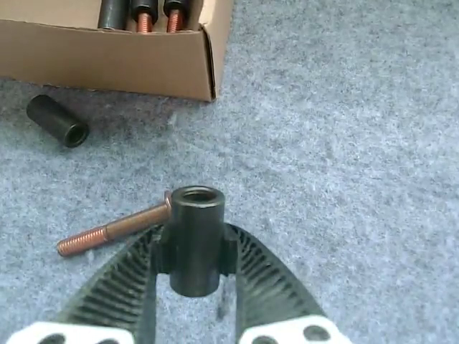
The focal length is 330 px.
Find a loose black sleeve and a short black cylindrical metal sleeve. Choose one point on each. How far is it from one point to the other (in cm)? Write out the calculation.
Loose black sleeve: at (59, 122), depth ~ 19.1 cm
Short black cylindrical metal sleeve: at (194, 215), depth ~ 10.8 cm
Gap in the image plane ~ 9.6 cm
Depth gap = 19.1 - 10.8 = 8.3 cm
Total distance = sqrt(gap in the image plane**2 + depth gap**2) = sqrt(9.6**2 + 8.3**2) = 12.7 cm
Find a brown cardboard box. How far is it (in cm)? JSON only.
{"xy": [107, 54], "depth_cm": 16.9}
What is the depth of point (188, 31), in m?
0.15
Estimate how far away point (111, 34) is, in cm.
15.3
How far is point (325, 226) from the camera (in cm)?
18.5
